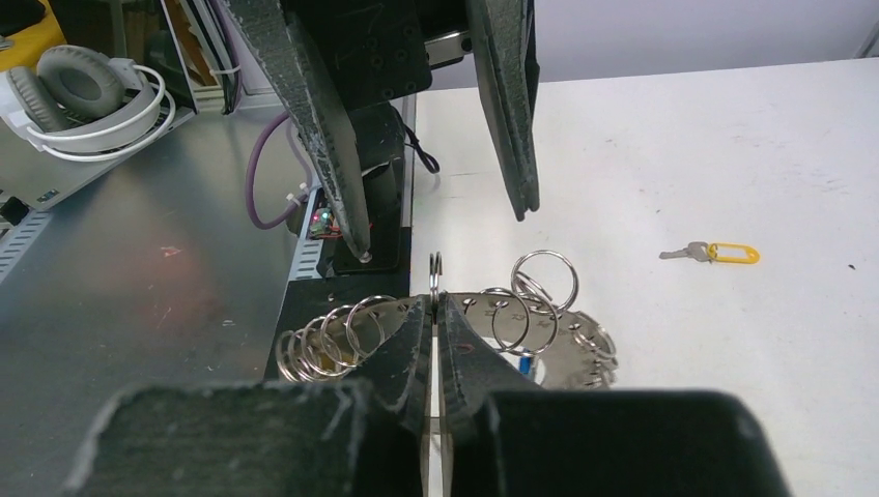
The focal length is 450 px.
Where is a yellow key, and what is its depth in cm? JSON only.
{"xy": [725, 253], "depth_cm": 44.2}
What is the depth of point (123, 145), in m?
0.599
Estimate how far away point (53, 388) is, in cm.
40.3
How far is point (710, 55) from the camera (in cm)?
70.0
